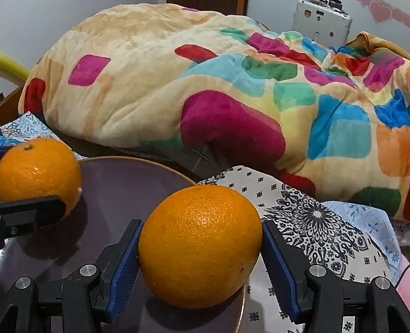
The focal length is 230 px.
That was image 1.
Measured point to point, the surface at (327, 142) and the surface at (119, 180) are 12.4in apart.
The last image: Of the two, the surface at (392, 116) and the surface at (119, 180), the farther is the surface at (392, 116).
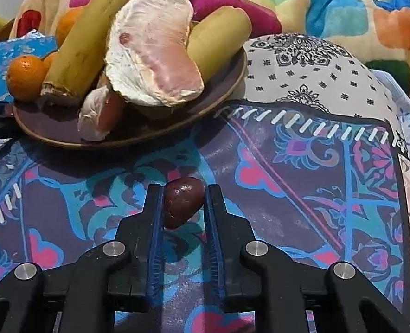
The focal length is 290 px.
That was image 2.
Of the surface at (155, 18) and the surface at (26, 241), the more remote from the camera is the surface at (155, 18).
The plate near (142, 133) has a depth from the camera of 6.1in.
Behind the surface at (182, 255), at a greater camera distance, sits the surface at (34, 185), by 0.9in.
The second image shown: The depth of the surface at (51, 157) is 6.8in.
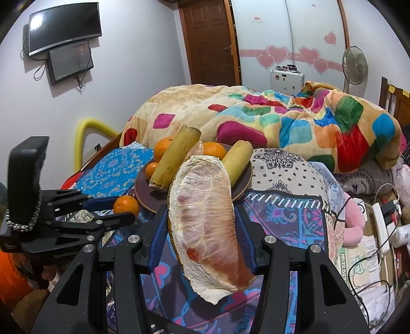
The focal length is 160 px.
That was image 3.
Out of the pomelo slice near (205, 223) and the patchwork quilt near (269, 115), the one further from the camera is the patchwork quilt.
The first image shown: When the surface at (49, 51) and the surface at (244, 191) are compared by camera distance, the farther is the surface at (49, 51).
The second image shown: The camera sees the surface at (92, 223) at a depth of 5.6in.
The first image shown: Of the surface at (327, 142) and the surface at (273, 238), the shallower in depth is the surface at (273, 238).
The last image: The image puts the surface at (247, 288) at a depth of 4.7in.
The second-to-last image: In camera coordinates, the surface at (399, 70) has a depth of 14.4in.
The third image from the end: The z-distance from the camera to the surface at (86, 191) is 6.8in.
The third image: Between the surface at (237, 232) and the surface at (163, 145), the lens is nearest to the surface at (237, 232).
